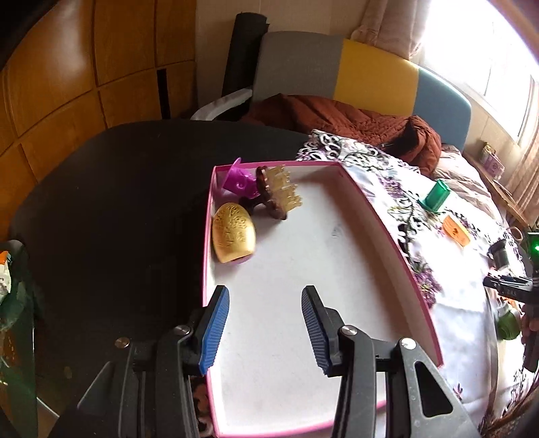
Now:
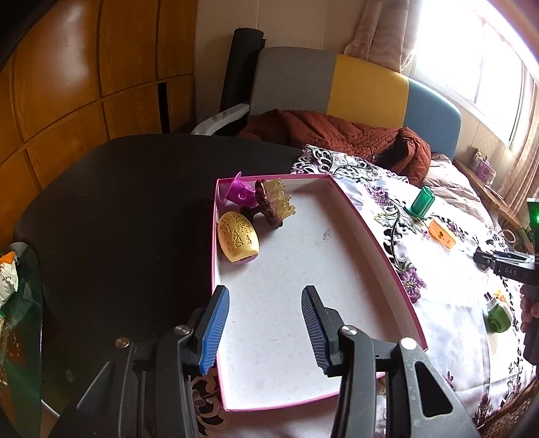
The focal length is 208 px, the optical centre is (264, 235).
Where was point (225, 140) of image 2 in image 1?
[225, 125]
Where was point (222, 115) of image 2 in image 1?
[223, 99]
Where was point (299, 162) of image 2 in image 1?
[305, 148]
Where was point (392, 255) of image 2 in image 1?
[407, 254]
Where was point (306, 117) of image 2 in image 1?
[312, 102]
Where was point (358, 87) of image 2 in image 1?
[366, 73]
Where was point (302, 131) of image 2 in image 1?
[307, 116]
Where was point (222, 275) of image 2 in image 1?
[217, 277]
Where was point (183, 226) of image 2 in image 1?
[175, 220]
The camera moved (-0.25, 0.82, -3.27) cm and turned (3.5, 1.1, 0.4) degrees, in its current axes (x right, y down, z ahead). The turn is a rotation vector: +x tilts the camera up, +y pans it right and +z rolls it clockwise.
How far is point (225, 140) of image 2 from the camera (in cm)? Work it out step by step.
In image 1: (225, 125)
Lens distortion: too large to triangulate
Depth by eye ~ 49.1 cm
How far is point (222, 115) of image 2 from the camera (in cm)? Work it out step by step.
In image 1: (223, 99)
Lens distortion: too large to triangulate
Depth by eye ~ 71.8 cm
